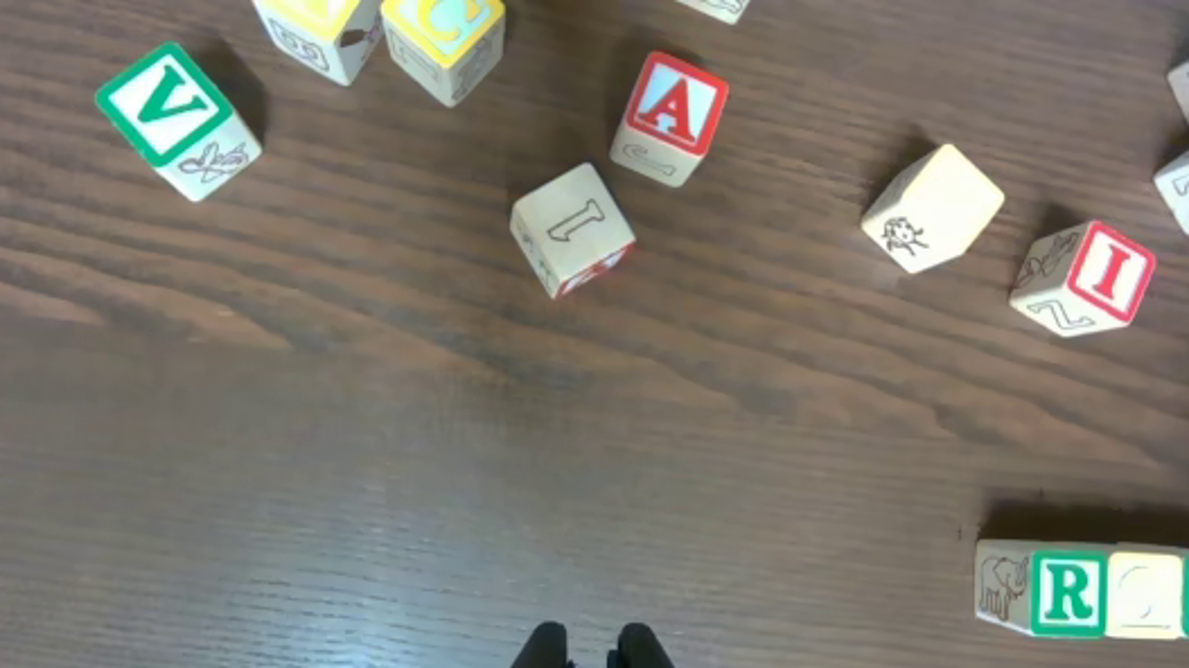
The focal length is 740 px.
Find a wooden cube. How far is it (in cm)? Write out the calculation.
Location: (928, 217)
Edge pixels: (899, 177), (969, 247)
Apparent size = sqrt((969 - 899)^2 + (247 - 177)^2) = 99 px
Physical size: about 3.5 cm
Depth = focal length * physical size / apparent size = 740 * 3.5 / 99 = 26.2 cm
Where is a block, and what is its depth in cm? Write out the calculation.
Location: (161, 100)
Edge pixels: (142, 156), (218, 88)
Apparent size = sqrt((218 - 142)^2 + (156 - 88)^2) = 102 px
Physical size: about 3.1 cm
Depth = focal length * physical size / apparent size = 740 * 3.1 / 102 = 22.5 cm
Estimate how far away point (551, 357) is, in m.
0.263
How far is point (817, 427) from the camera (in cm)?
27.6
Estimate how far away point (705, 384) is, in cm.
27.0
